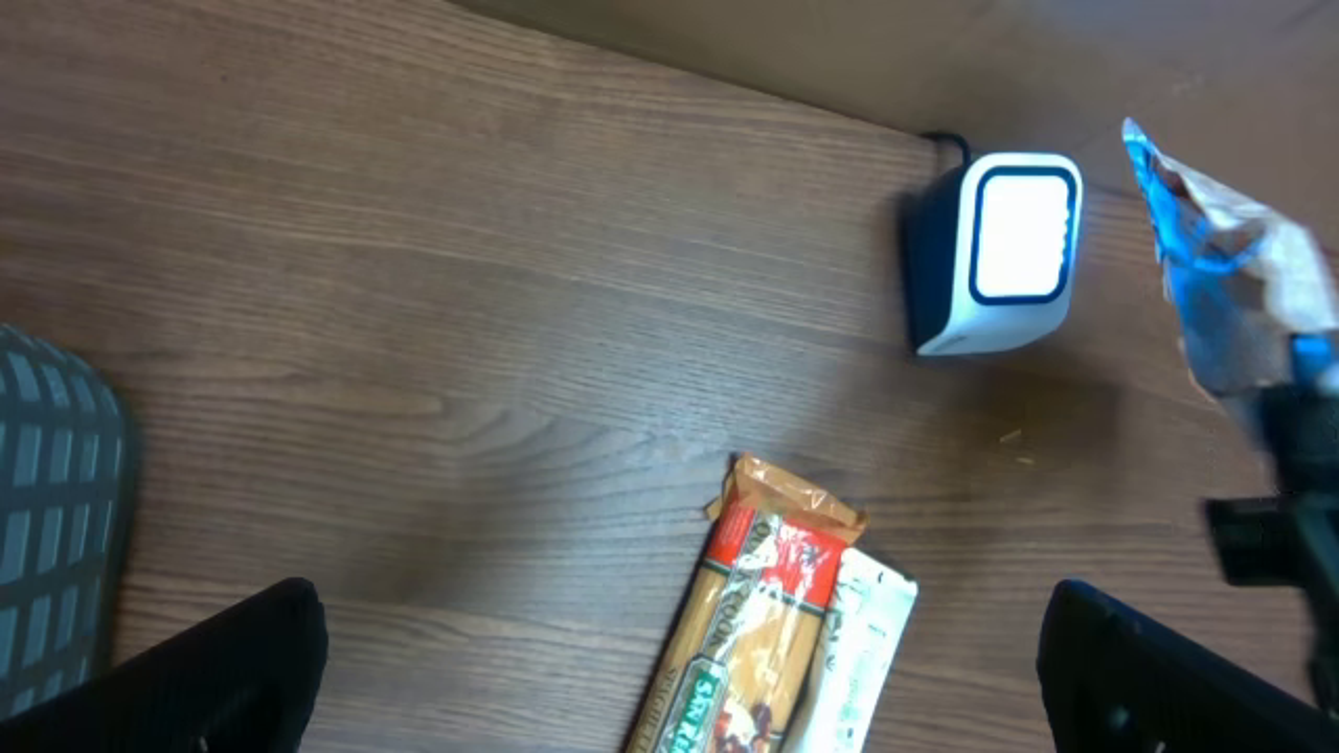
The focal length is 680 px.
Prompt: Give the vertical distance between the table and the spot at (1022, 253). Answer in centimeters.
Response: It's 7.6 cm up.

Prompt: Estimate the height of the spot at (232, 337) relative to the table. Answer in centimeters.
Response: Its height is 0.0 cm.

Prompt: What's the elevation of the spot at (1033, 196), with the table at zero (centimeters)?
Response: It's 8.6 cm up.

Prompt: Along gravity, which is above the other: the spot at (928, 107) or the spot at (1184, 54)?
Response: It's the spot at (1184, 54).

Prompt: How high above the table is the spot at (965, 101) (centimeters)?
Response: It's 4.6 cm up.

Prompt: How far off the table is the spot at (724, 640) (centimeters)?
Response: Its height is 2.9 cm.

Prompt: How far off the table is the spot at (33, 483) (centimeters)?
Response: It's 11.7 cm up.

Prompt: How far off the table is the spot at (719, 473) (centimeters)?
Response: Its height is 0.0 cm.

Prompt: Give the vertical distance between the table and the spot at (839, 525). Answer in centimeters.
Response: Its height is 2.8 cm.

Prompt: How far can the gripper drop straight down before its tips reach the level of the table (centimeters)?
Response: The tips are 33.8 cm up.

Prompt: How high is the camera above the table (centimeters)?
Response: The camera is at 43.5 cm.

